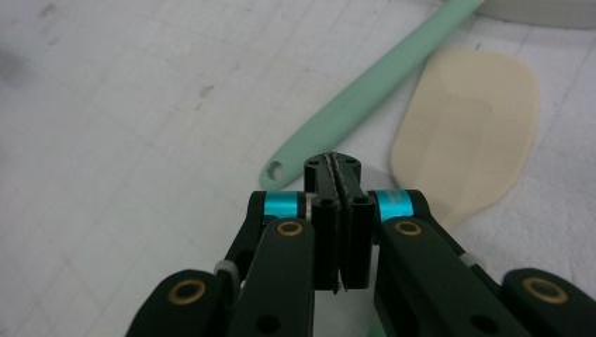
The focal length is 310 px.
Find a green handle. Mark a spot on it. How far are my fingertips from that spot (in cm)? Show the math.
Where the fingertips would meet: at (322, 185), depth ≈ 11.2 cm
Green handle: at (340, 115), depth ≈ 11.6 cm
Ahead = object depth - fingertip depth = 11.6 - 11.2 = 0.4 cm
Right of the fingertips ≈ 0.7 cm
Down from the fingertips ≈ -2.6 cm
Straight-line distance = √(ahead² + right² + down²) = √(0.4² + 0.7² + (-2.6)²) = 2.7 cm
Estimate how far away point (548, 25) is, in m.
0.110
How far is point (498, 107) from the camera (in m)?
0.105
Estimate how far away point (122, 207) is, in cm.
15.3
